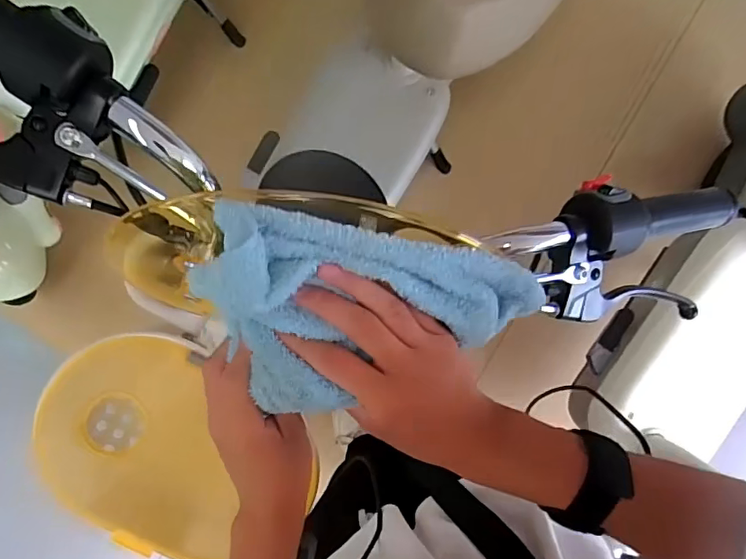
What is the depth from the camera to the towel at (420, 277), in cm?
28.9
